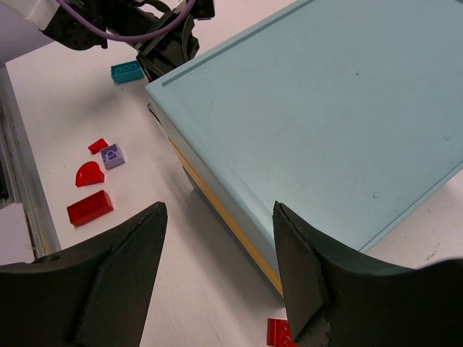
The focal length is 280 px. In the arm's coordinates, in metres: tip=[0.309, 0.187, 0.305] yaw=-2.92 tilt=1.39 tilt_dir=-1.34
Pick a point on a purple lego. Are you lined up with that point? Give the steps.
Purple lego: pixel (111, 155)
Going straight down, the gripper lands at: (240, 286)
Error right in the picture: about -0.228 m
Error up in the picture: about 0.217 m
Picture right, in the arm's axes = (cos(yaw), sin(yaw)) = (cos(-2.92), sin(-2.92)) = (-0.976, -0.220)
Picture up, in the arm's axes = (-sin(yaw), cos(yaw)) = (0.220, -0.976)
Move = error right * picture right + error up * picture up = -0.228 * (-0.976, -0.220) + 0.217 * (0.220, -0.976) = (0.270, -0.162) m
Target = tip + move = (0.309, 0.187) + (0.270, -0.162) = (0.579, 0.025) m
Distance to move = sqrt(0.270^2 + (-0.162)^2) = 0.315 m
Lined up (within 0.02 m)? 0.315 >= 0.02, so no
